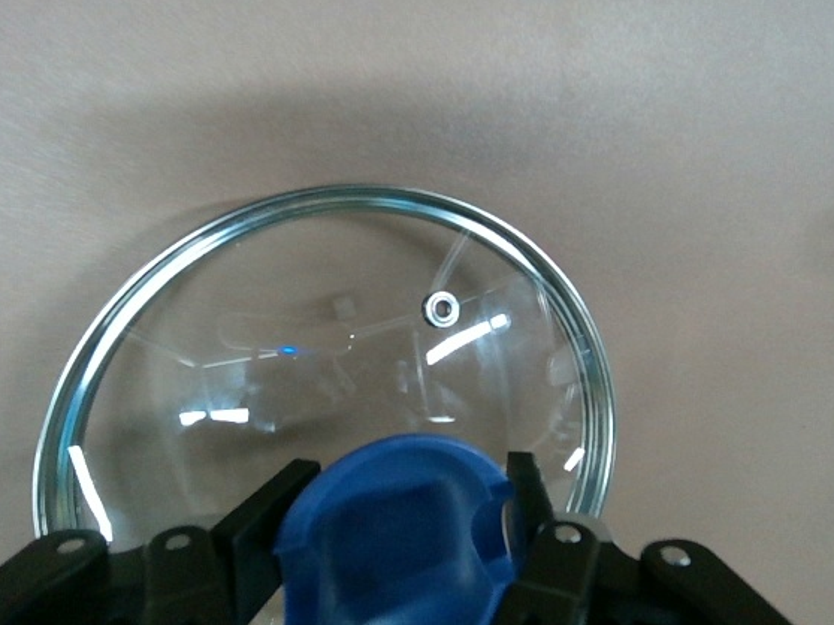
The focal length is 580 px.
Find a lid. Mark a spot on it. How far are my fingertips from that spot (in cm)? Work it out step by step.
Where the fingertips would meet: at (409, 503), depth ≈ 16.4 cm
Lid: at (323, 322), depth ≈ 16.6 cm
Ahead = object depth − fingertip depth = 16.6 − 16.4 = 0.2 cm
Right of the fingertips ≈ -2.5 cm
Down from the fingertips ≈ -5.1 cm
Straight-line distance = √(ahead² + right² + down²) = √(0.2² + (-2.5)² + (-5.1)²) = 5.7 cm
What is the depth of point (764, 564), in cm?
31.2
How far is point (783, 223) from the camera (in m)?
0.265
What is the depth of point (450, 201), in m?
0.168
